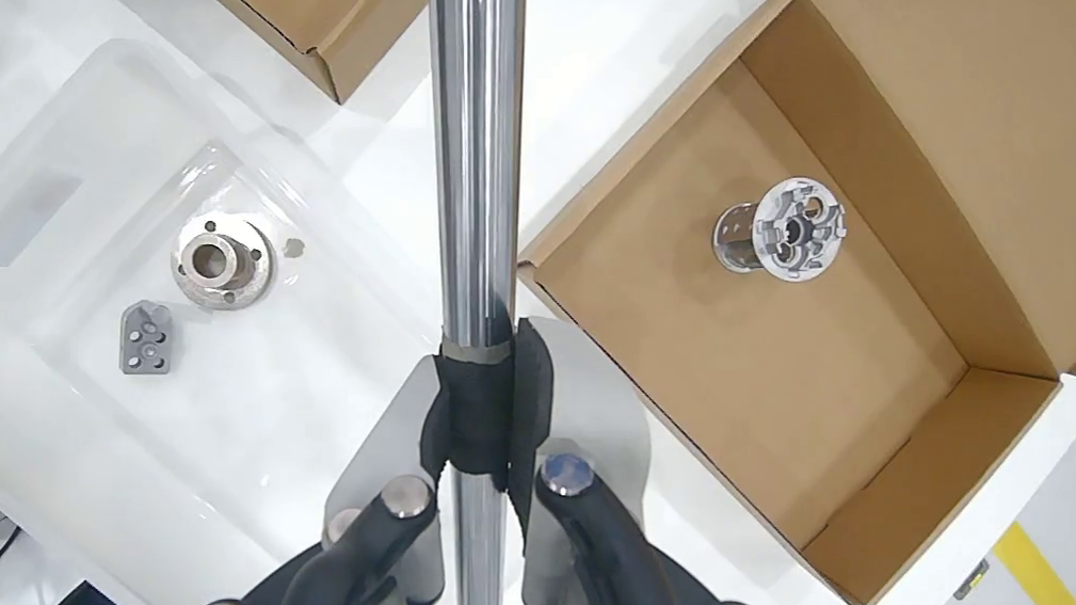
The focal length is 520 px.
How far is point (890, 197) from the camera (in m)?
0.320
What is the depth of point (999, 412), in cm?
34.3
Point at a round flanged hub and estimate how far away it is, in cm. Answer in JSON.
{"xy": [221, 265], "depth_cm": 30.1}
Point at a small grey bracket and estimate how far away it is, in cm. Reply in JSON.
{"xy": [149, 341], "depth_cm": 30.2}
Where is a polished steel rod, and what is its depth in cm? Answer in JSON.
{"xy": [471, 91], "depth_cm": 9.1}
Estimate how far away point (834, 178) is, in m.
0.342
